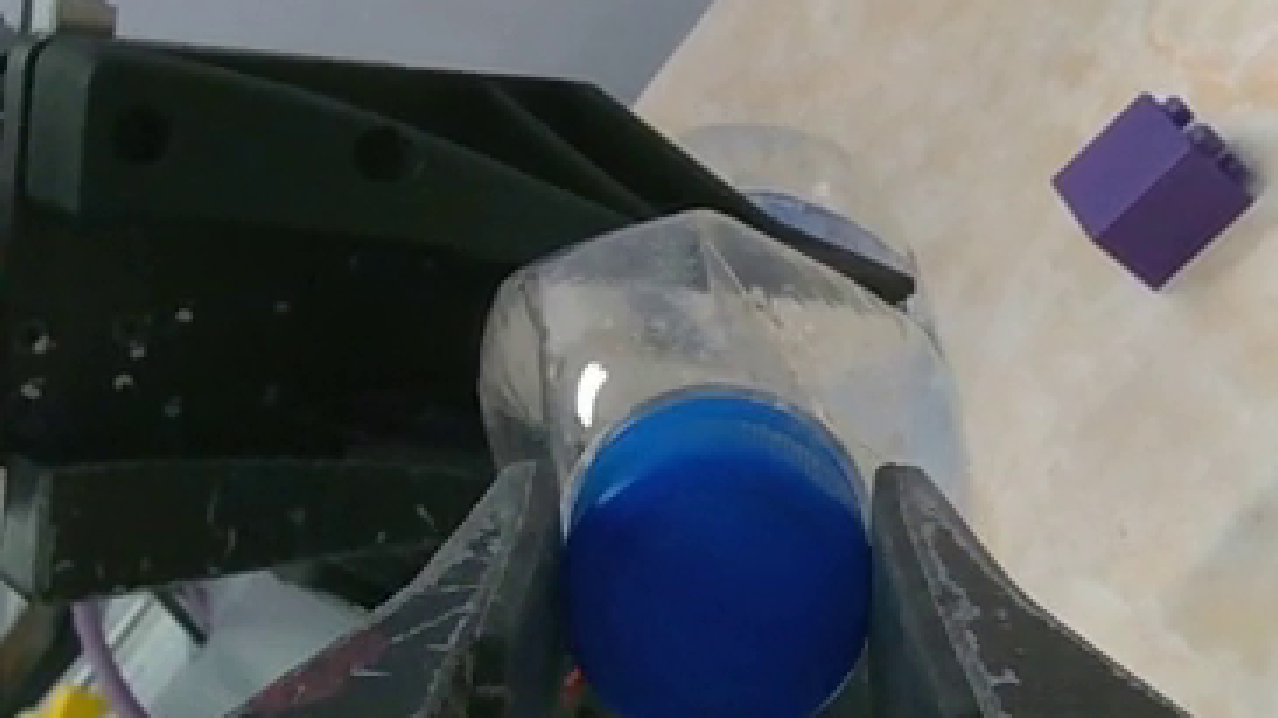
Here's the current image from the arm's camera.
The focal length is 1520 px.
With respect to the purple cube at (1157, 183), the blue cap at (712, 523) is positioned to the left in the frame.
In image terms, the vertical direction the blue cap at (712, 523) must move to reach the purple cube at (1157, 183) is up.
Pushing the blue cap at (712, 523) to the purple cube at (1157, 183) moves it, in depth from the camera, farther
